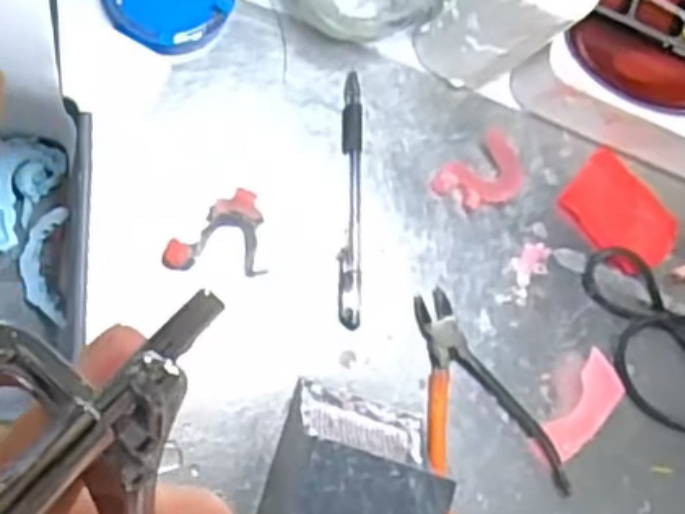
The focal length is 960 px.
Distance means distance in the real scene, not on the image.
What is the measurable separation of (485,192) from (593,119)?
0.255ft

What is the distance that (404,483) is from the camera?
512 mm

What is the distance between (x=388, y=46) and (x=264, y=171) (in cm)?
11.6

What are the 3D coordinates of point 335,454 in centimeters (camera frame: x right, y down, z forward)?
(-0.5, 10.5, 50.6)

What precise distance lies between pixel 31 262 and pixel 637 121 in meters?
0.375

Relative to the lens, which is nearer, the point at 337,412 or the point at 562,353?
the point at 337,412

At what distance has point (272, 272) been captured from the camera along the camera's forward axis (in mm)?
593

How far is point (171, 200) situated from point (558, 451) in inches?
11.32

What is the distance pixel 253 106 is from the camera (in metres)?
0.609

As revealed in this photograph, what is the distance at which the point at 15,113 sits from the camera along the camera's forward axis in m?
0.554

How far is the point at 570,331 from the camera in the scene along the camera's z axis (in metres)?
0.647

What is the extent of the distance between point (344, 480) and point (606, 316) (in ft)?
0.774

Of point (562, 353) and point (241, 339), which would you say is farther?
point (562, 353)

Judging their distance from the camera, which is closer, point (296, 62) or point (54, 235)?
point (54, 235)

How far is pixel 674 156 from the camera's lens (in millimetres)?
650

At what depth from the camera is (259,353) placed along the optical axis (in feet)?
1.926

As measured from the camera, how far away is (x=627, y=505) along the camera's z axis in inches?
25.01

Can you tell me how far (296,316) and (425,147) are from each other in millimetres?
138

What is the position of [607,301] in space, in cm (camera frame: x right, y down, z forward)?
(16.6, 3.2, 65.6)

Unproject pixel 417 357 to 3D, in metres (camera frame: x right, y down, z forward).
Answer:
(0.044, 0.064, 0.616)

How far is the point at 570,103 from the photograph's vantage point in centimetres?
62.9
